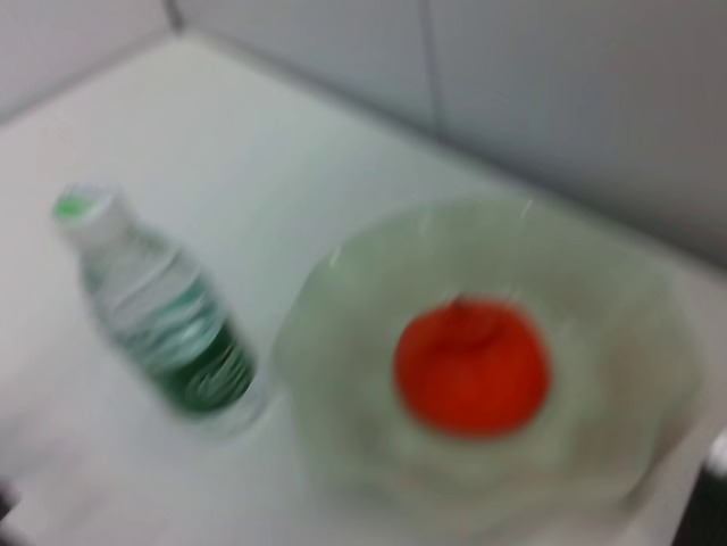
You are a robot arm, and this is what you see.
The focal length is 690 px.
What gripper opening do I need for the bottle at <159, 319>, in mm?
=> 58
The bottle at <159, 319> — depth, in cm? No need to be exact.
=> 34
